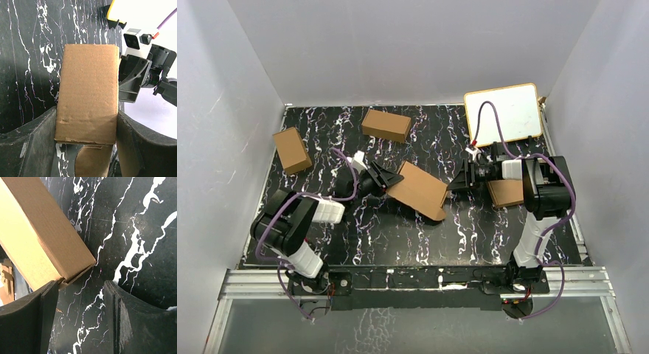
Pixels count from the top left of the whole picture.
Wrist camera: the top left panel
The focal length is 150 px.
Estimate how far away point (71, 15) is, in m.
0.286
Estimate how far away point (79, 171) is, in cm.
12.9
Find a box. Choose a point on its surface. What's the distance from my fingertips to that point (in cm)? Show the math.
Where the fingertips would meet: pixel (85, 111), depth: about 14.9 cm
Box: pixel (87, 91), depth: about 13.0 cm
Ahead = object depth - fingertip depth = 13.0 - 14.9 = -1.9 cm
Right of the fingertips: about 0.2 cm
Down from the fingertips: about -2.0 cm
Straight-line distance = sqrt(ahead^2 + right^2 + down^2) = sqrt((-1.9)^2 + 0.2^2 + (-2.0)^2) = 2.8 cm
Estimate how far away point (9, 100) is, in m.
0.165
